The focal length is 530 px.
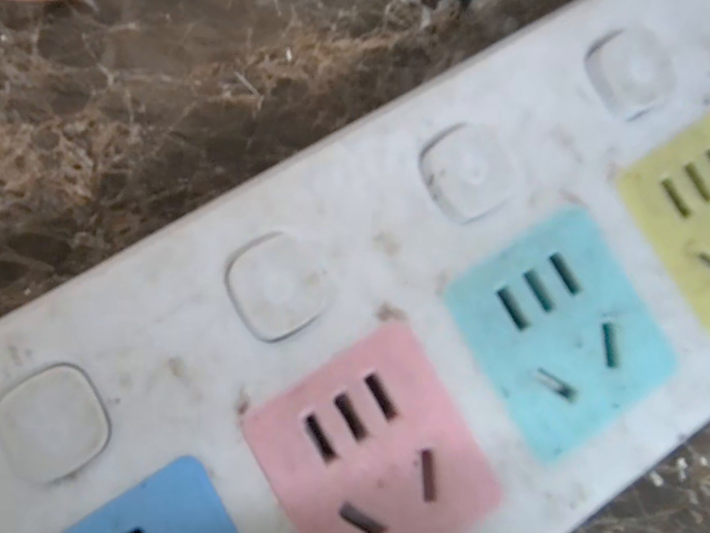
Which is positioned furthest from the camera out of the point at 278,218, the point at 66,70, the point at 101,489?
the point at 66,70

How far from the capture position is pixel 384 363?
93 mm

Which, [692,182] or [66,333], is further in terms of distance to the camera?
[692,182]

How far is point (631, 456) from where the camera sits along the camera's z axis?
10.7 centimetres

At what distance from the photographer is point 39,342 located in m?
0.073

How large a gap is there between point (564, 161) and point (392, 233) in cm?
3.8

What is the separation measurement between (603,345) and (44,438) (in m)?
0.098

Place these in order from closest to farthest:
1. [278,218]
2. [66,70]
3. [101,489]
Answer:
1. [101,489]
2. [278,218]
3. [66,70]

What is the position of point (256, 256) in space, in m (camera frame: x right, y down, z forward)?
(-0.017, -0.001, 0.089)

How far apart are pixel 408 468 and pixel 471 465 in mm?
11

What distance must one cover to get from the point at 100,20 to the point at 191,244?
0.229 ft

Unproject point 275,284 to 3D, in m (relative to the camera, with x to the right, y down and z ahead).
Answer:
(-0.014, 0.003, 0.089)

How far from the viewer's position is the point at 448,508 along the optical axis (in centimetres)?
9.2

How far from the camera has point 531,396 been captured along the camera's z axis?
4.01 inches

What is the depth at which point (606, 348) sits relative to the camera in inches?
4.31

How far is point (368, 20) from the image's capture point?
146mm

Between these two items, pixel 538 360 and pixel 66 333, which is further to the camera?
pixel 538 360

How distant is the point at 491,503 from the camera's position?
9.5 centimetres

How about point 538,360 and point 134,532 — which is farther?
point 538,360

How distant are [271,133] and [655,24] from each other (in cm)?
7.9

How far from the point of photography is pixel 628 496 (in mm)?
141

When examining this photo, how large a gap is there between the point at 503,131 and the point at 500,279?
27mm

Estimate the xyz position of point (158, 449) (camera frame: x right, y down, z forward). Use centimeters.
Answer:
(-3.0, 2.7, 7.6)
